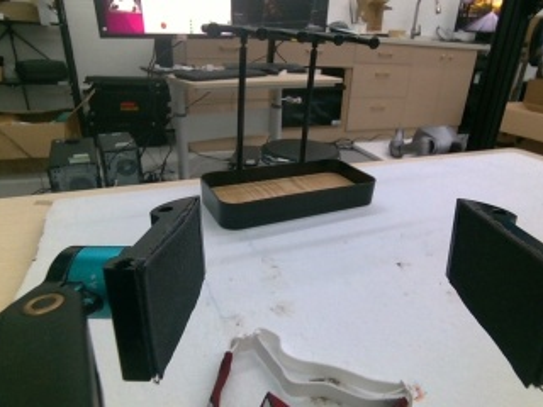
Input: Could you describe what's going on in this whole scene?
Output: Two dark gripper fingers reach in over a white tabletop, where a black tray-like stand with upright posts sits toward the back and a white strip-like item with dark red parts lies in front. Behind the table is a cluttered workspace with screens, pale wooden cabinets, a desk and various boxes and equipment.
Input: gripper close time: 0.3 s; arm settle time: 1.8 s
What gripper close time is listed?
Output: The listed gripper close time is 0.3 s.
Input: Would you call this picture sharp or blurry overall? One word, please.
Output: Blurry
Input: At what distance from the camera does the point seen at (313,377) appear in centimeters?
Output: 22 centimetres
Input: Which is further off, point (124,340) or point (43,22)?
Output: Point (43,22)
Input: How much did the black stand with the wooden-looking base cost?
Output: Can't tell from a photo.
